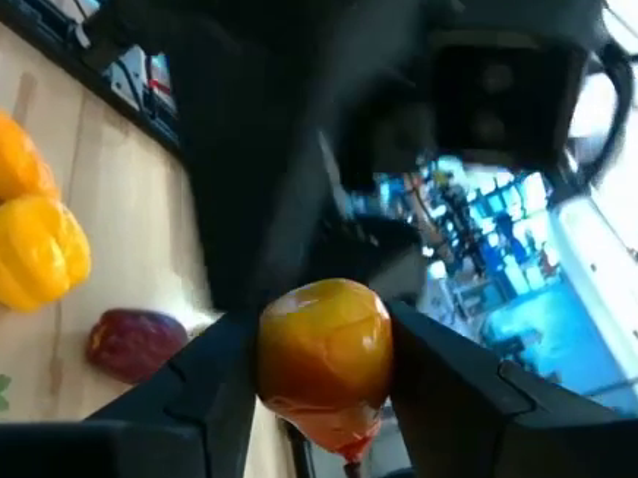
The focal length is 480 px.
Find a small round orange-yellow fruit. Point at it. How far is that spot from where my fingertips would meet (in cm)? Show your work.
Where the fingertips would meet: pixel (331, 327), depth ≈ 10.9 cm
Small round orange-yellow fruit: pixel (324, 336), depth ≈ 8.8 cm
Ahead = object depth − fingertip depth = 8.8 − 10.9 = -2.1 cm
Right of the fingertips ≈ -0.3 cm
Down from the fingertips ≈ -0.2 cm
Distance = √(ahead² + right² + down²) = √((-2.1)² + (-0.3)² + (-0.2)²) = 2.1 cm
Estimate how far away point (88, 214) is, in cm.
48.1
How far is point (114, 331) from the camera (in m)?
0.388
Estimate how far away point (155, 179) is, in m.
0.618
